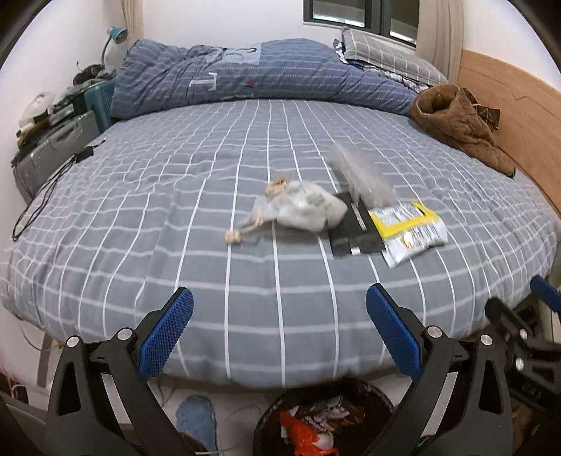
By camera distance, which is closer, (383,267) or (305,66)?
(383,267)

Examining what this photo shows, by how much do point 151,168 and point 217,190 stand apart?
18.6cm

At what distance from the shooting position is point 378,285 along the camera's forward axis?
4.01 inches

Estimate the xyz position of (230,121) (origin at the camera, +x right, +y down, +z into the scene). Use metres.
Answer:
(-0.143, -0.327, 0.577)

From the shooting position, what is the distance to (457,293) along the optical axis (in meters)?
0.178

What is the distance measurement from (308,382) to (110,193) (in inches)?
15.95

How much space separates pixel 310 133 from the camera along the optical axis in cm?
49.1

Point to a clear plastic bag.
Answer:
[361, 175]

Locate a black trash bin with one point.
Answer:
[325,421]

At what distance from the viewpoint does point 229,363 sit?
0.161 metres

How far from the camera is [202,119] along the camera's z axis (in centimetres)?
61.9

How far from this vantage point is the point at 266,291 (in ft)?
0.624

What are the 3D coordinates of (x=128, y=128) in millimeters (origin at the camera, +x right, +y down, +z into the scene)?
(-605, -413, 646)

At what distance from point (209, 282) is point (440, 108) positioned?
3.078 feet

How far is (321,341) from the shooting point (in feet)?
0.554

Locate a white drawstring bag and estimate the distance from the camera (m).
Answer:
(305, 210), 0.212 m

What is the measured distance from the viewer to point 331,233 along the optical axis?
0.239m

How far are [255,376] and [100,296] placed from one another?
18.8 cm

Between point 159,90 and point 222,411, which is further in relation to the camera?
point 159,90

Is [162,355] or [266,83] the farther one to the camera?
[266,83]

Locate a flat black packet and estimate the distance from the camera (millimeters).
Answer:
[354, 231], 237 millimeters
